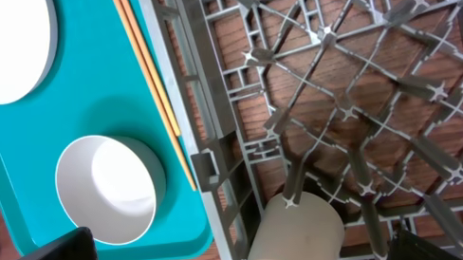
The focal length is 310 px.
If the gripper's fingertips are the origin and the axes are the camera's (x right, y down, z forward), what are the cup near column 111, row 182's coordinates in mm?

(-151, 24, 266)

